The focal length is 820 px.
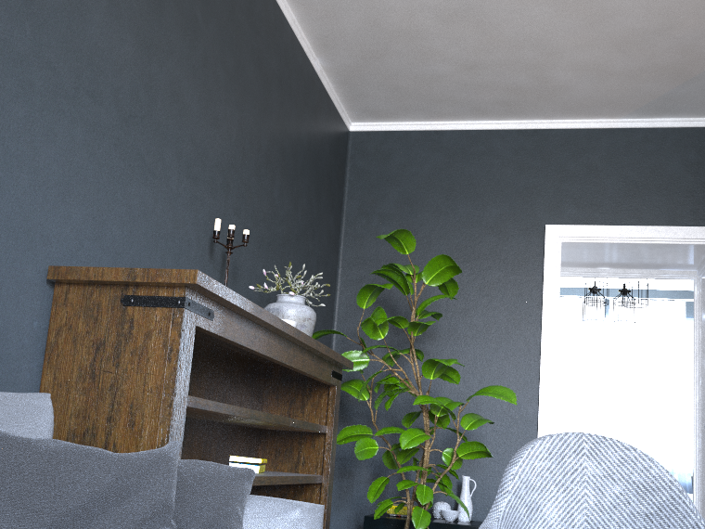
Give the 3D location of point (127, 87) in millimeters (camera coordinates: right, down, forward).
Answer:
(-749, -587, 2791)

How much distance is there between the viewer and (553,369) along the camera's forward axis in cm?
508

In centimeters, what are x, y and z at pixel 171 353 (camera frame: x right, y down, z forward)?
(-49, 24, 222)

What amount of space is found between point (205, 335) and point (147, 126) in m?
0.82

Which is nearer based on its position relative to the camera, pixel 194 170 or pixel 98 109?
pixel 98 109

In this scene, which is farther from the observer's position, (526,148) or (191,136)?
(526,148)

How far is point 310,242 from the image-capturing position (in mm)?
4926

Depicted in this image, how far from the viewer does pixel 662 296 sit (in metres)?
9.67

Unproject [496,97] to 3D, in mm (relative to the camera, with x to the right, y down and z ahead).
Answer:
(909, -1046, 5234)

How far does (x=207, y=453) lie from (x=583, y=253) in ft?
11.0

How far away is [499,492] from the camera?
75.0 inches

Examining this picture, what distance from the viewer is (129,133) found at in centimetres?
281

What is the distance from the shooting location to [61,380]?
2278mm

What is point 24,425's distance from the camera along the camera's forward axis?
170cm

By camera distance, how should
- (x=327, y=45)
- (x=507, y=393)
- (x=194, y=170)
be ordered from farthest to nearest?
(x=327, y=45) → (x=507, y=393) → (x=194, y=170)

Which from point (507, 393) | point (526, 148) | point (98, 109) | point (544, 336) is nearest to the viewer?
point (98, 109)

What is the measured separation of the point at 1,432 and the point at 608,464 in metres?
1.41

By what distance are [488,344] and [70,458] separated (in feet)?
13.3

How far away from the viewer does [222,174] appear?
141 inches

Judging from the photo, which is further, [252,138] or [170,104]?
[252,138]

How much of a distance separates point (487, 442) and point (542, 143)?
6.55ft

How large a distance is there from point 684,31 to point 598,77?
63 cm

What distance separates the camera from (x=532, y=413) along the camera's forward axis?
5.07 m
